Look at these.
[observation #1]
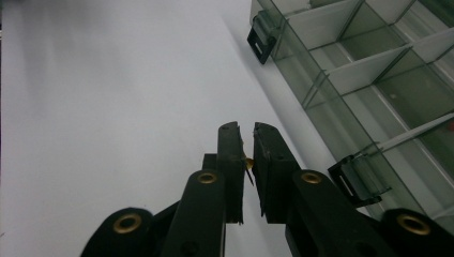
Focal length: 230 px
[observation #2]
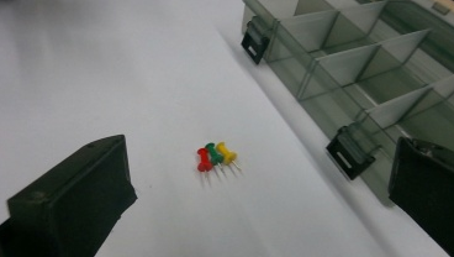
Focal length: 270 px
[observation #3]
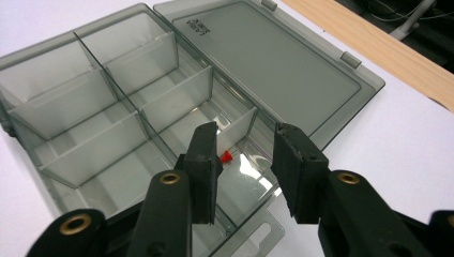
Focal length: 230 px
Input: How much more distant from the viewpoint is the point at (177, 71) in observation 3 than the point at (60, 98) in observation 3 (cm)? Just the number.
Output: 6.1
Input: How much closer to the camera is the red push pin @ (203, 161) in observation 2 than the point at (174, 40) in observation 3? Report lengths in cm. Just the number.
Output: 3.2
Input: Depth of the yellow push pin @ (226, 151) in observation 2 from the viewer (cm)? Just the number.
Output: 17.0
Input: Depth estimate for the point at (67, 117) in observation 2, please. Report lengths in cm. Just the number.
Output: 17.8
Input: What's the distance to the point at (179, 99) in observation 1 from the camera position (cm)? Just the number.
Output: 17.2
